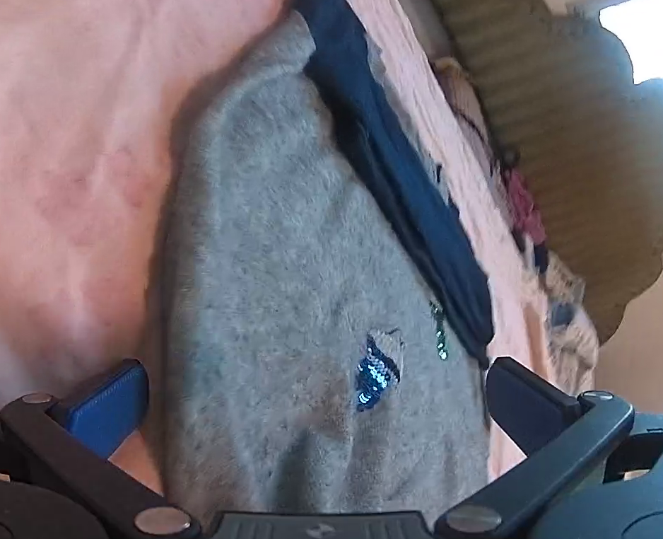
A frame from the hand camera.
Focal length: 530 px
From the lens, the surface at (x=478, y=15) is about 140.2cm away.
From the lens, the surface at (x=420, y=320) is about 39.0cm away.
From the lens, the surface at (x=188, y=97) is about 20.4cm away.
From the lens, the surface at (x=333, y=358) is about 25.4cm away.
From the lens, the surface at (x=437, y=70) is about 144.5cm away.
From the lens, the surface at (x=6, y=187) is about 12.0cm away.
